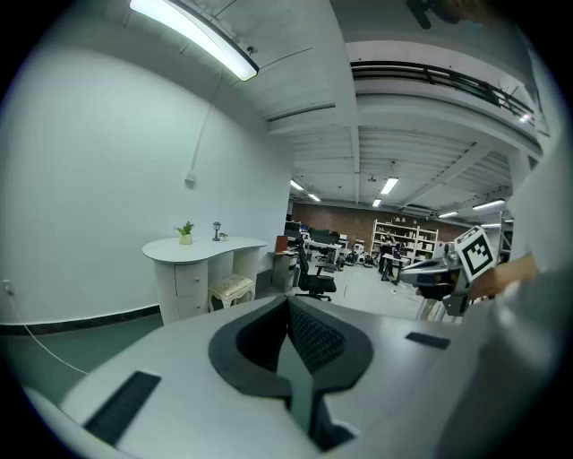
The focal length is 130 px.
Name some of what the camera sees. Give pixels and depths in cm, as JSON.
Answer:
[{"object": "stool", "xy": [232, 290], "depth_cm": 104.0}]

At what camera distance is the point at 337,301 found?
7.612 ft

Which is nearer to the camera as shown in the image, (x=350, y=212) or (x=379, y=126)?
(x=379, y=126)

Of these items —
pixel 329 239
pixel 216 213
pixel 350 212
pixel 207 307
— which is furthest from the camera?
pixel 350 212

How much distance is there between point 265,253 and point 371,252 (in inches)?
186.55

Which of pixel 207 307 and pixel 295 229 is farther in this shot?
pixel 295 229

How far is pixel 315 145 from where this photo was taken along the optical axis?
245.2cm

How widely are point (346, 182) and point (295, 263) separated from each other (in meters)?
3.245

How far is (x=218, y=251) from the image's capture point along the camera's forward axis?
3.095 ft

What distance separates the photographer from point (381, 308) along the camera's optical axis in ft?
6.733

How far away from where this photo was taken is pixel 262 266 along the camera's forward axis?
2434mm

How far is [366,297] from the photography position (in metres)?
2.522

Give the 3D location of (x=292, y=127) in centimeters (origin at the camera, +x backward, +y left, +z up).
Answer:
(-171.8, -8.3, 151.4)

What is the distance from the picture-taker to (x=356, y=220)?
524.1 cm

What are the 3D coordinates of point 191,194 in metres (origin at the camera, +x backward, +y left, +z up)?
(-1.153, 0.949, 0.356)

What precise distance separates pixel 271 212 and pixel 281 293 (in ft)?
5.049

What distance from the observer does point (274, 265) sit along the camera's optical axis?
2655 mm

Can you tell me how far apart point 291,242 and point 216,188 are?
355.7 cm
